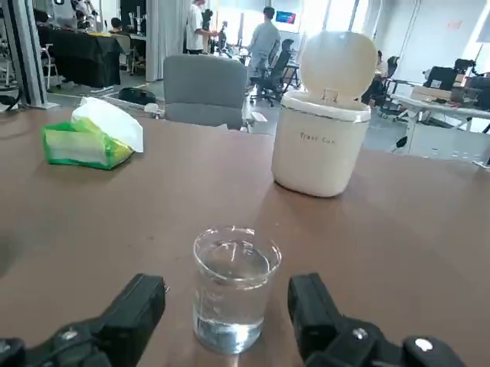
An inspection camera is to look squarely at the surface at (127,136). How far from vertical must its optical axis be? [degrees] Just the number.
45
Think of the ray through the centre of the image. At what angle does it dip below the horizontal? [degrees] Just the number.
25
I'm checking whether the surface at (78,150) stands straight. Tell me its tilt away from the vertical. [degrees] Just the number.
3
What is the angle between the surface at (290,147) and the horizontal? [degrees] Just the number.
85
